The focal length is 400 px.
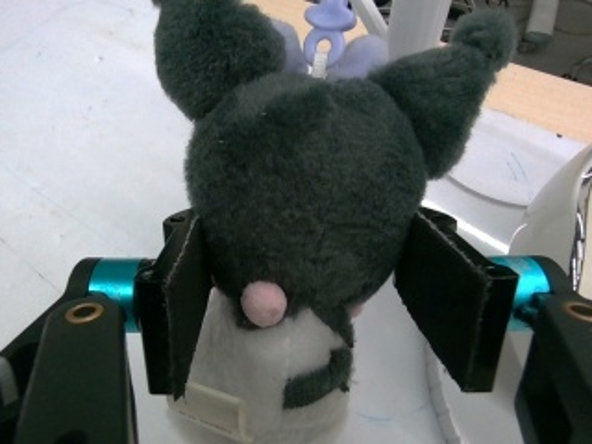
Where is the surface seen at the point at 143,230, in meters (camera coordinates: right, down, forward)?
(-0.088, 0.005, 0.225)

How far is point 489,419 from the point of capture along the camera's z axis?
16.1cm

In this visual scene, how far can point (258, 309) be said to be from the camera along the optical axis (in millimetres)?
80

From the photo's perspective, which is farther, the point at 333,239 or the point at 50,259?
the point at 50,259

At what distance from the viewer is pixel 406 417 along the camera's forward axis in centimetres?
17.4

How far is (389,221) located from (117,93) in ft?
0.88

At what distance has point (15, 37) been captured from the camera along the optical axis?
0.33 meters

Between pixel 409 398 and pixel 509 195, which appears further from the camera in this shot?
pixel 509 195

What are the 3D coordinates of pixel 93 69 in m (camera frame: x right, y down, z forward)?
(-0.159, -0.120, 0.303)

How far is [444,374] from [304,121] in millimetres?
136

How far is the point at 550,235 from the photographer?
130mm

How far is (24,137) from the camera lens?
266mm

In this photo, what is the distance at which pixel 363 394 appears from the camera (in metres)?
0.18

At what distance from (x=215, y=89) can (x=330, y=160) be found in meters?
0.03

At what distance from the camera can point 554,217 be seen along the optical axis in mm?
132

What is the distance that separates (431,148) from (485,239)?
0.13 meters

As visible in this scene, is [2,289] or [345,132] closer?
[345,132]
